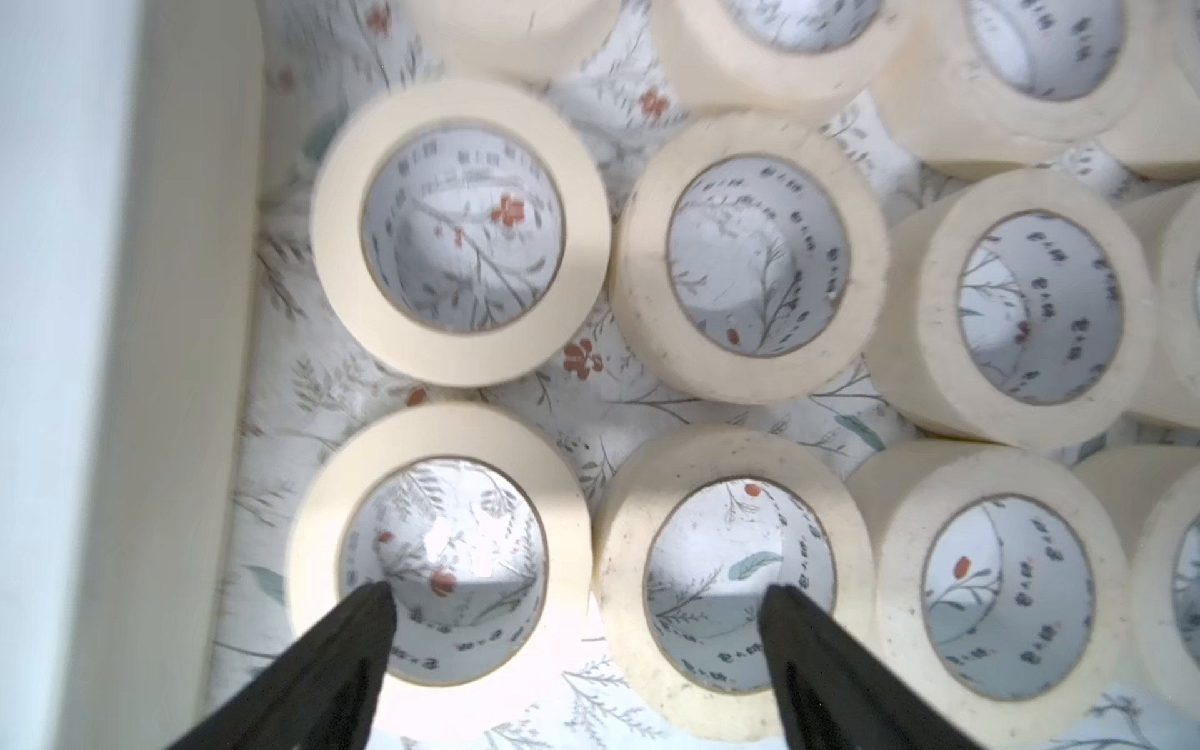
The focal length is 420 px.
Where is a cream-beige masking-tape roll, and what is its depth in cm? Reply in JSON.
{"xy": [444, 506], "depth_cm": 19.8}
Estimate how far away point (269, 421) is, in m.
0.192
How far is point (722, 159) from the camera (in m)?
0.180
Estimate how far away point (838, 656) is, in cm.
7.0
